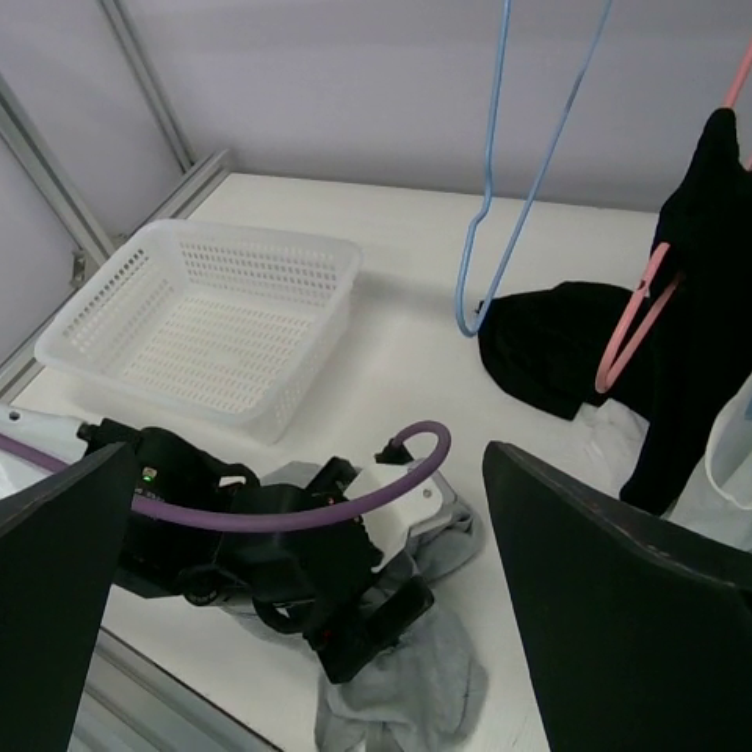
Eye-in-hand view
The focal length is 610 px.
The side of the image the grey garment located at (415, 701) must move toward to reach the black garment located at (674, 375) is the right.
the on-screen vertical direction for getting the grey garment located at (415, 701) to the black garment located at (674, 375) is up
